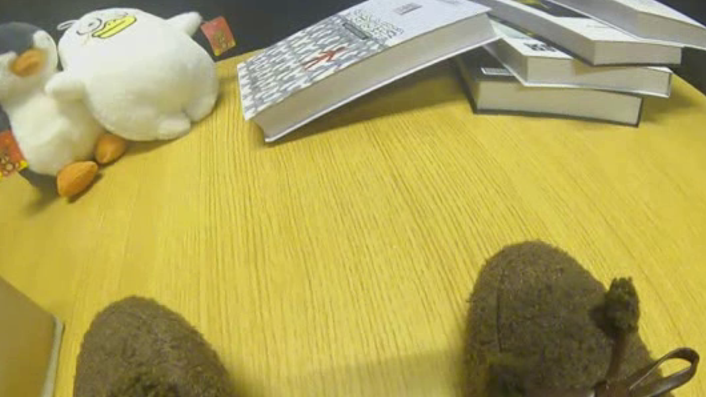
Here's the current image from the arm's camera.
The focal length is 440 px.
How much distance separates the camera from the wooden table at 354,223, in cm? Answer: Approximately 30.2 cm.
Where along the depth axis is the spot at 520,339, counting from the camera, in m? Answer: About 0.153 m from the camera.
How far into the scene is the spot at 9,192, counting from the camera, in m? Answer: Somewhere near 0.462 m.
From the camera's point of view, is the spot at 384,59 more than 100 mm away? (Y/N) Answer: Y
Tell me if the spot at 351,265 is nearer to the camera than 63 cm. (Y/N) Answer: Y
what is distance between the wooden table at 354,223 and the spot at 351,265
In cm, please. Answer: ~4.0 cm
